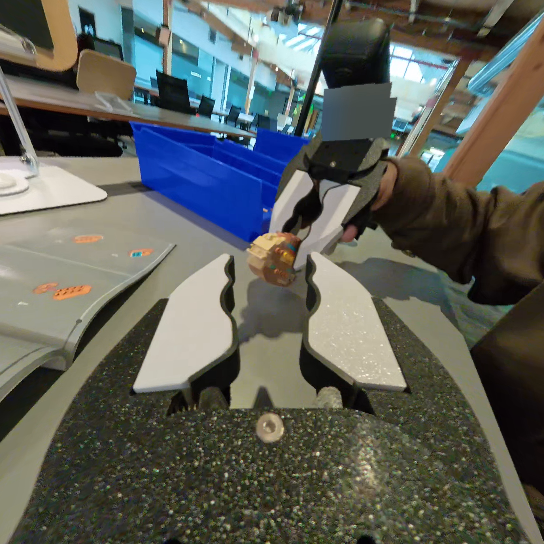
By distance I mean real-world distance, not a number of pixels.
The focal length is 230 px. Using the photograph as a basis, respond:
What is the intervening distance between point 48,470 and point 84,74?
2.08m

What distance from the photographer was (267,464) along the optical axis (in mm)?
44

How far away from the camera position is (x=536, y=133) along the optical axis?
3.76 meters

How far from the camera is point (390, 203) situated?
0.29 m

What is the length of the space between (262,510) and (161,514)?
1.7 centimetres

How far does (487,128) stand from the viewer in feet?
4.07

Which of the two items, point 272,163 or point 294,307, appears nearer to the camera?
point 294,307

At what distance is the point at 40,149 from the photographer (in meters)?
1.59

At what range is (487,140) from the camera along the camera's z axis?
126.0cm

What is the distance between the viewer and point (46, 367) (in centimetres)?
15.2

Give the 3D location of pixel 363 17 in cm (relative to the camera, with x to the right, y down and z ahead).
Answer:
(173.9, -486.0, 435.7)

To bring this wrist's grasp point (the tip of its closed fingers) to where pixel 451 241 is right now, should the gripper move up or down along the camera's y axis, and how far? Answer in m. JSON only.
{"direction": "up", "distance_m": 0.033}

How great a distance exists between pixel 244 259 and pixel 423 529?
0.997ft

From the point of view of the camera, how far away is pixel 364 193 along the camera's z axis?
0.20 m

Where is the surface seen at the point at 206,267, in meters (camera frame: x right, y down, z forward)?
(-0.032, -0.002, 0.112)

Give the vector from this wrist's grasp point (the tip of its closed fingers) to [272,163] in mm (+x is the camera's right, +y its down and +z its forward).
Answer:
(1, -229, 359)

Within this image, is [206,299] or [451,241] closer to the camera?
[206,299]

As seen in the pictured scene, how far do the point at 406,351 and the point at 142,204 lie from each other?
1.380ft

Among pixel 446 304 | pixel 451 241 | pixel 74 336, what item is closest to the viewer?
pixel 74 336

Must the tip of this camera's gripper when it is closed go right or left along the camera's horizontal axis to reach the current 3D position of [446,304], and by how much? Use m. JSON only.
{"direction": "right", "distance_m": 0.298}

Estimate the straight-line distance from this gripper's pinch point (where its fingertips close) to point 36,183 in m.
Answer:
0.41

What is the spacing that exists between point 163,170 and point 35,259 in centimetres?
25.7

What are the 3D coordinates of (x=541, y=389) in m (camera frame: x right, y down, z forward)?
(0.227, 0.099, 0.192)

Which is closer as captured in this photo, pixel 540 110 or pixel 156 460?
pixel 156 460

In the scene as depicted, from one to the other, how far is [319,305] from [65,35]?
0.53m

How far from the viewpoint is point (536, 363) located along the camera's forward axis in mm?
207

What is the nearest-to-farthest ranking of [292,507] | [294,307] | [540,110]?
[292,507]
[294,307]
[540,110]
